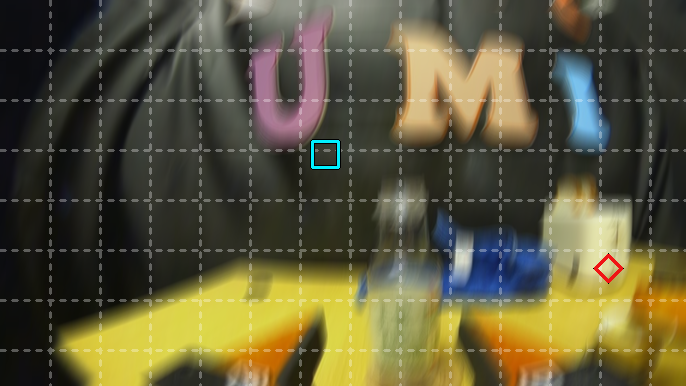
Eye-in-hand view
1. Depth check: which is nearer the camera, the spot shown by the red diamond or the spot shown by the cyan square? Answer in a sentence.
From the camera's viewpoint, the closer of the spot shown by the red diamond and the spot shown by the cyan square is the spot shown by the red diamond.
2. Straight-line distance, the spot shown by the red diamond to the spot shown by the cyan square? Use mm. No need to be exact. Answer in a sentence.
Measured in 3D, the distance from the spot shown by the red diamond to the spot shown by the cyan square is 597 millimetres.
